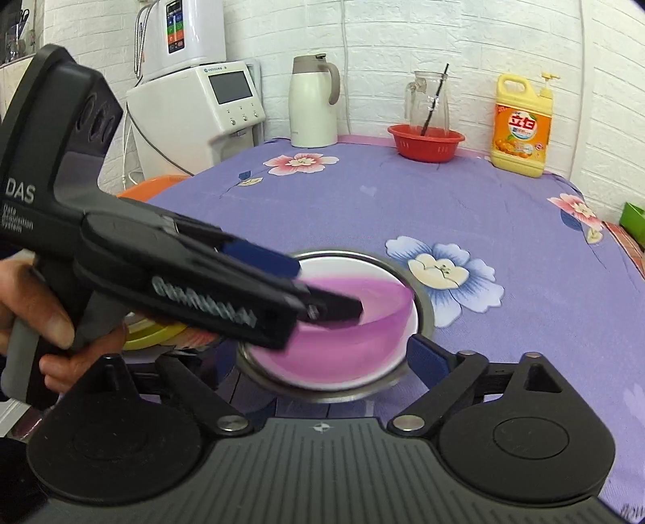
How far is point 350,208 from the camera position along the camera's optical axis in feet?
1.38

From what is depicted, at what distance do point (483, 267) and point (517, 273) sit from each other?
0.136 feet

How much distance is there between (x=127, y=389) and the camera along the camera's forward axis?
0.198 feet

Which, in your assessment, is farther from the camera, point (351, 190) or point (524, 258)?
point (351, 190)

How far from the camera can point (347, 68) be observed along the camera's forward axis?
0.71 meters

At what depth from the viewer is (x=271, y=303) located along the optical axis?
0.09m

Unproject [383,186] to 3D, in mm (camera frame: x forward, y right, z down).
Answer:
(487, 102, -126)

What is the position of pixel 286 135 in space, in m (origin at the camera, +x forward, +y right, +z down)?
(0.900, -0.114, -0.404)

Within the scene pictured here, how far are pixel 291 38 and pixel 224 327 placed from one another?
923 mm

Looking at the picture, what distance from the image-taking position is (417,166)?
58.1cm

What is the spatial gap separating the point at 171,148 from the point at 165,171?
10.3 cm

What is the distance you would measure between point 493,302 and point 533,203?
1.023 ft

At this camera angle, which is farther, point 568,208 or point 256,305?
point 568,208

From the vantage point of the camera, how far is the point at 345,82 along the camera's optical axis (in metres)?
0.74

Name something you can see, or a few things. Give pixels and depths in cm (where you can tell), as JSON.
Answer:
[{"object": "yellow plate", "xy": [148, 334], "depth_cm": 20.8}, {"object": "white thermos jug", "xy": [312, 100], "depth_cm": 68.2}, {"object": "yellow detergent bottle", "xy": [522, 125], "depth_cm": 51.0}, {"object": "water dispenser", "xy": [193, 100]}, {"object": "glass pitcher", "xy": [427, 100]}, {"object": "pink bowl", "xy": [346, 334]}]

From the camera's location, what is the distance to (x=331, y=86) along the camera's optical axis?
0.64 meters

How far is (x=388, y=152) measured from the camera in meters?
0.69

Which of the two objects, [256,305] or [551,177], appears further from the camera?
[551,177]
